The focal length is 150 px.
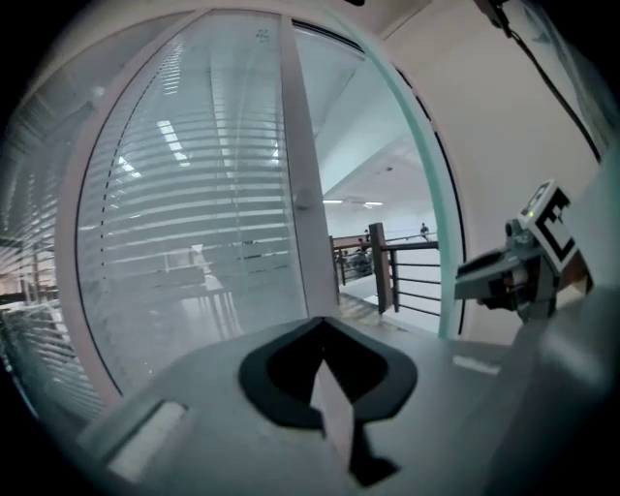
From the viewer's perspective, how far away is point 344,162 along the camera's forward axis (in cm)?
191.8

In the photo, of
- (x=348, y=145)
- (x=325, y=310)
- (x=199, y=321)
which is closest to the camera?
(x=199, y=321)

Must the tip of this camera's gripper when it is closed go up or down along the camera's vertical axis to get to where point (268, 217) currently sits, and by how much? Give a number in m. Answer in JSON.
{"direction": "up", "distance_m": 0.089}

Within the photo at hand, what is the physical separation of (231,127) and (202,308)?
0.247 meters

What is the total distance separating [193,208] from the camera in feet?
0.460

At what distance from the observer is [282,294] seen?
0.178 meters

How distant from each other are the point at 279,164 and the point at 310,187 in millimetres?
55

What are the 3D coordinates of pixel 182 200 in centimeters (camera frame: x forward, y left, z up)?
(13.4, 15.8, 5.4)

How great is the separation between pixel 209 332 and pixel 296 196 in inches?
8.21

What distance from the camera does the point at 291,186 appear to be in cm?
19.0

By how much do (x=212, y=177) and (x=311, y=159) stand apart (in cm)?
14.2

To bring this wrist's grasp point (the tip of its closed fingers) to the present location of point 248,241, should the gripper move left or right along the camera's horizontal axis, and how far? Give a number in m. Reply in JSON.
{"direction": "left", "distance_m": 0.087}

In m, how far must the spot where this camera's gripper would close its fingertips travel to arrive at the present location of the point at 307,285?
0.083

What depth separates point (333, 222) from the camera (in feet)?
11.324

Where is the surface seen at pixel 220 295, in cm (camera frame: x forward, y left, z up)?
(14.8, 11.0, -6.0)

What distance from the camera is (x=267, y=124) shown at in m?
0.181

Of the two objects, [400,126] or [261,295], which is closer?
[261,295]

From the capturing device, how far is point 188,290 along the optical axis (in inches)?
5.21

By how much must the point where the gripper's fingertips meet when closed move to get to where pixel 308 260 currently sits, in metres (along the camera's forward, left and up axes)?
(0.084, 0.016, 0.033)

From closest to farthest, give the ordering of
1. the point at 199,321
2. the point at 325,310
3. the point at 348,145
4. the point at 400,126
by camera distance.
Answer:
the point at 199,321 < the point at 325,310 < the point at 400,126 < the point at 348,145

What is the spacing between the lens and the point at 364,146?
59.95 inches

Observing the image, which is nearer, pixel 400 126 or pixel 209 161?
pixel 209 161

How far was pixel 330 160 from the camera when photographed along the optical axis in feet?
7.251

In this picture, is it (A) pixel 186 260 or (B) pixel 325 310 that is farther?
(B) pixel 325 310

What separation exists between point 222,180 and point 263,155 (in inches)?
2.64

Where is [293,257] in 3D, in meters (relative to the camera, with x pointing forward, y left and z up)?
(0.187, 0.028, -0.016)

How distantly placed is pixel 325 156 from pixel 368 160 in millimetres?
1021
